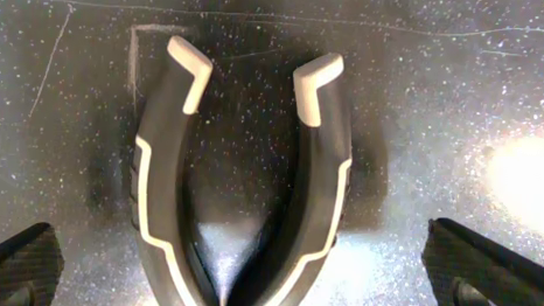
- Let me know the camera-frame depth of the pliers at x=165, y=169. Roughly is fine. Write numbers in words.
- ninety-four millimetres
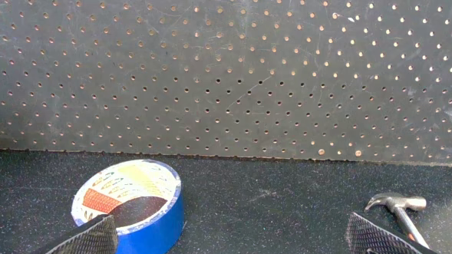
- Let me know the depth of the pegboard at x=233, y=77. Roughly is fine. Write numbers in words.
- three hundred one millimetres
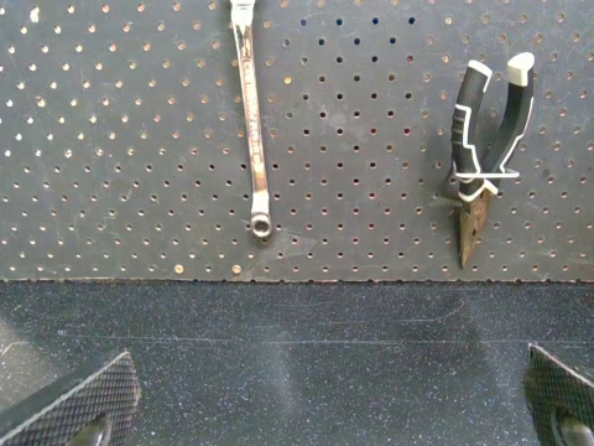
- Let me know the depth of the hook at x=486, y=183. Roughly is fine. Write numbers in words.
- two hundred ninety-four millimetres
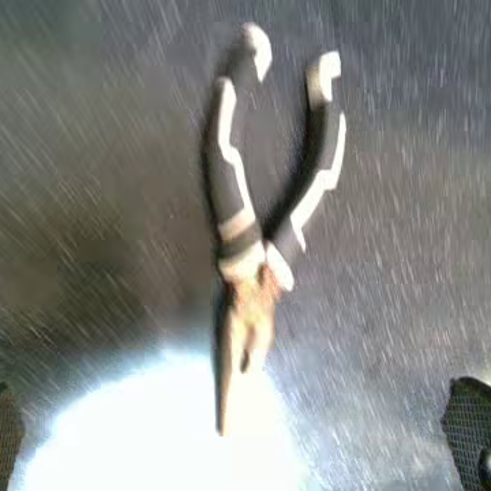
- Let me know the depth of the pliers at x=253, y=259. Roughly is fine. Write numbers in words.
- one hundred seventy-four millimetres
